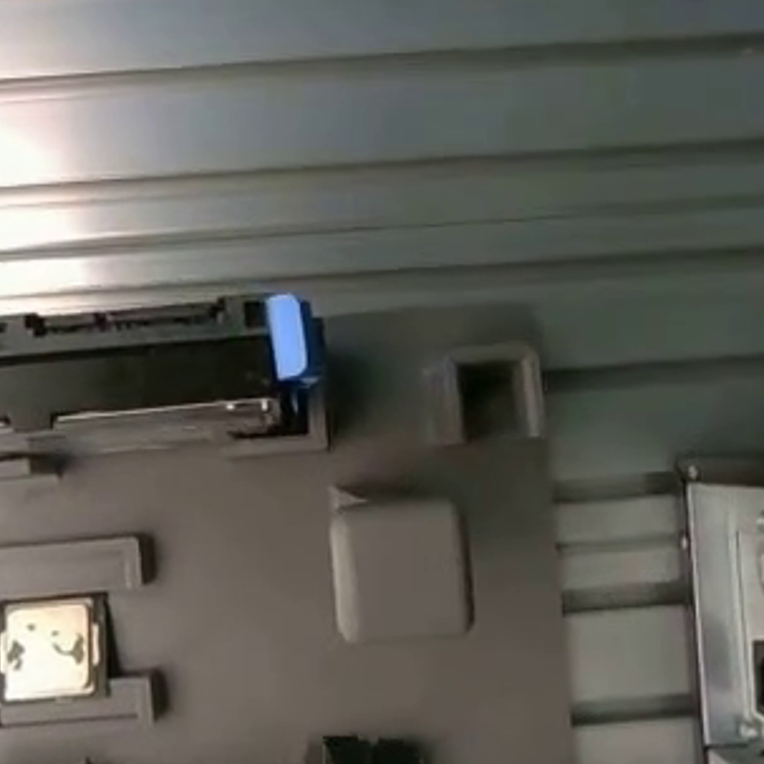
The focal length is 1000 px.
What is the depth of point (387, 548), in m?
0.211
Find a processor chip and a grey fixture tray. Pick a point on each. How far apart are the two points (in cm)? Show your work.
Processor chip: at (51, 649), depth ≈ 33.6 cm
Grey fixture tray: at (253, 619), depth ≈ 34.7 cm
Offset across the image ≈ 6.8 cm
Depth offset = 34.7 - 33.6 = 1.1 cm
Total distance = √(offset across the image² + depth offset²) = √(6.8² + 1.1²) = 6.9 cm
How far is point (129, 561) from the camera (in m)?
0.335
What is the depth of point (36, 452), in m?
0.323
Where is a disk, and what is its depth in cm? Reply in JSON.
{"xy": [39, 379], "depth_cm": 20.2}
